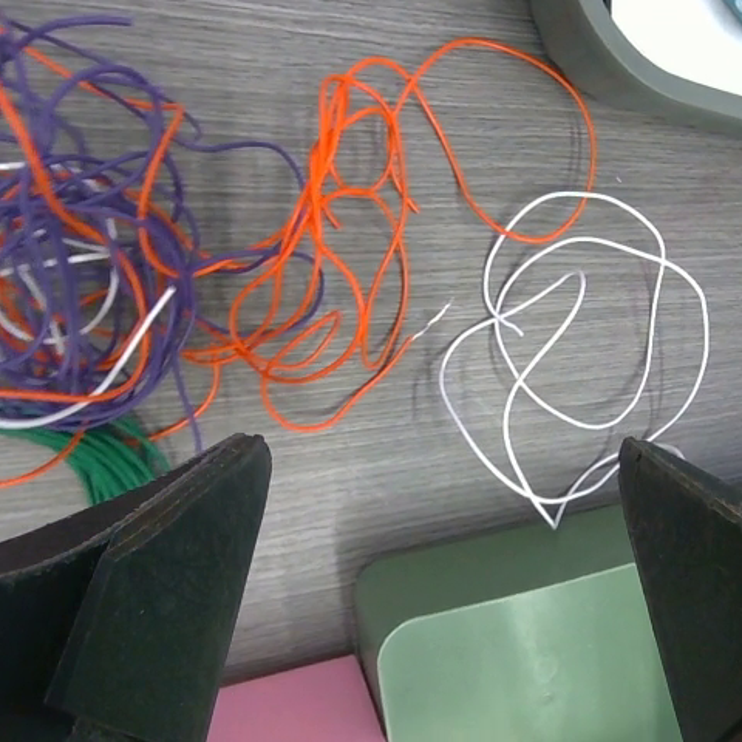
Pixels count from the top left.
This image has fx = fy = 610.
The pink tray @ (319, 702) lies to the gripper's left.
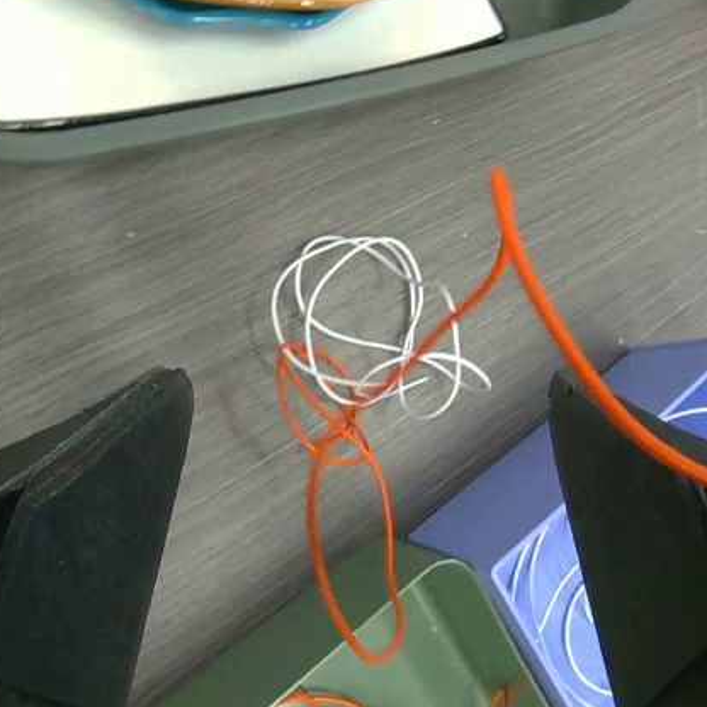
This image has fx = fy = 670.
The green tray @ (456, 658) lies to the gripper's right.
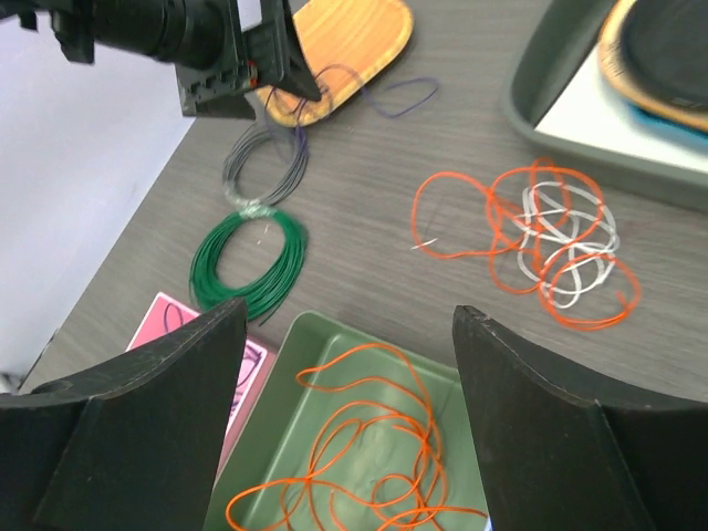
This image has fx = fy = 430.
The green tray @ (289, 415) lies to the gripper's left.
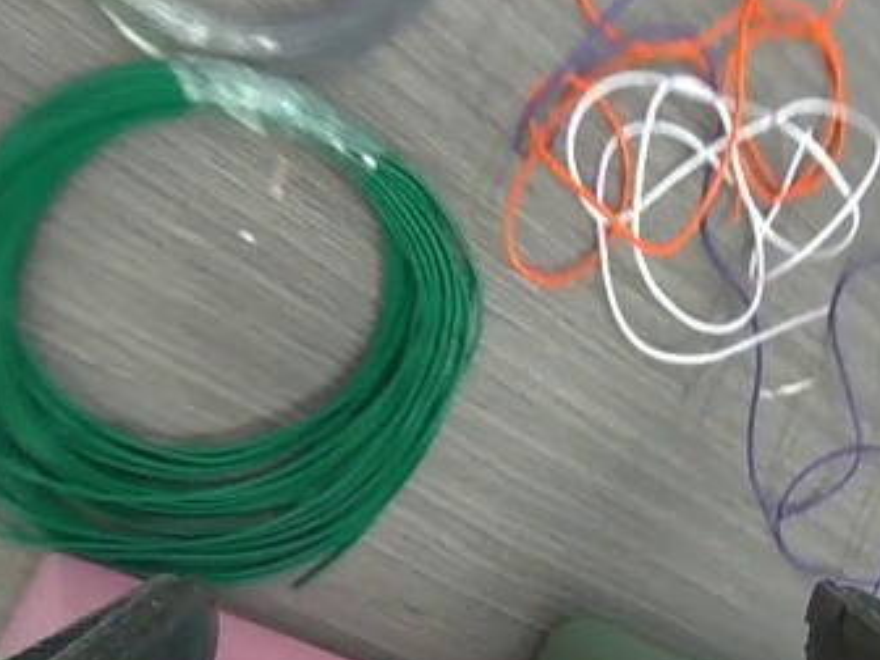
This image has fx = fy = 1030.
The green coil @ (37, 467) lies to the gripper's left.
